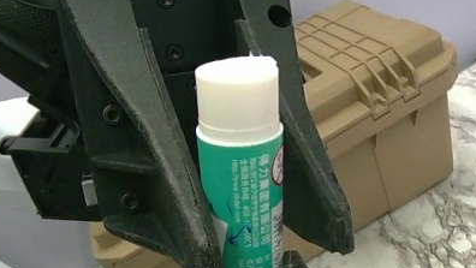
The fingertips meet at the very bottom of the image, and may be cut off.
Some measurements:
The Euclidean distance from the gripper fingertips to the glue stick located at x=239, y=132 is 6.1 centimeters.
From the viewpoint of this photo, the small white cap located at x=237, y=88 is 9.4 centimeters away.
